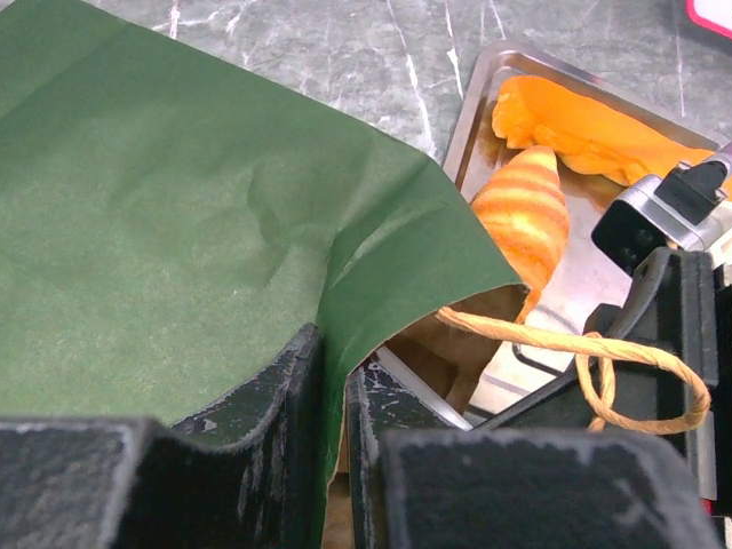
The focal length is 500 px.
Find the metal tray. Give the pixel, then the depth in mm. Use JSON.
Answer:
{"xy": [467, 114], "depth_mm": 384}

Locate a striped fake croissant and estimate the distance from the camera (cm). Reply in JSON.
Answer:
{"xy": [524, 217], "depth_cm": 31.5}

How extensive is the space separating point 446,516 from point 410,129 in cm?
36.9

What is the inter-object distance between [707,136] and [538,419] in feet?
1.303

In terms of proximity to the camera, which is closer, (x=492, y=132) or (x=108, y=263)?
(x=108, y=263)

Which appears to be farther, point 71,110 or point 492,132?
point 492,132

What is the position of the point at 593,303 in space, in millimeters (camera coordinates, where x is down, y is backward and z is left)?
(21, -363, -165)

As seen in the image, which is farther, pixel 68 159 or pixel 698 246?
pixel 68 159

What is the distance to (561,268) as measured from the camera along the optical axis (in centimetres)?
36.6

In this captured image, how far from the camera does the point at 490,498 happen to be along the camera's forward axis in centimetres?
3.2

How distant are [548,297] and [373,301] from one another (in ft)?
0.846

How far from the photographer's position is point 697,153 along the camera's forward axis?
396 mm

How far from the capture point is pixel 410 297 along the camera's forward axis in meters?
0.126

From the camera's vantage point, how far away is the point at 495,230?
0.315m

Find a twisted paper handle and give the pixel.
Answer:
[579, 343]

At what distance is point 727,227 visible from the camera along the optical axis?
0.202 meters

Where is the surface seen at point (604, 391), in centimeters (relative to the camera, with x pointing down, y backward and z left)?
(3.7, -15.9, -7.6)

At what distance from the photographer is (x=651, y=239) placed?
21.3cm

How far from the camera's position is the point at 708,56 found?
48.7 cm

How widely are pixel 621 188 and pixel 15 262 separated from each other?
1.382ft
